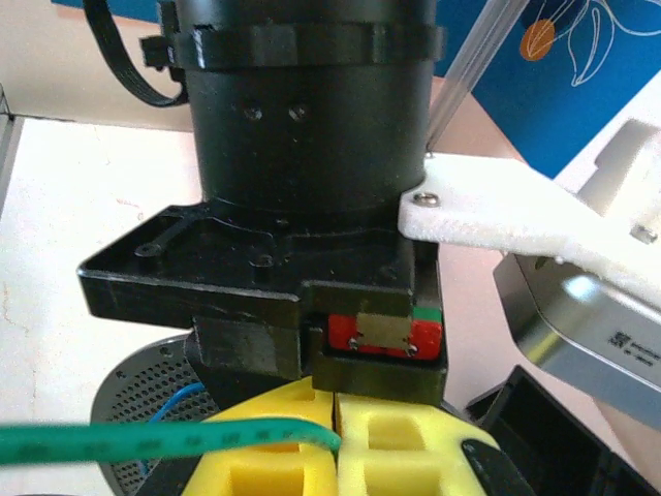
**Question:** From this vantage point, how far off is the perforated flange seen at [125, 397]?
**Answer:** about 15.9 cm

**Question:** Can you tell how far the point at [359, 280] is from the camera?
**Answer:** about 6.9 cm

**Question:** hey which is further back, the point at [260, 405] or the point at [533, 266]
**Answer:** the point at [533, 266]

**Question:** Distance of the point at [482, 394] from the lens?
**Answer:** about 47.8 cm

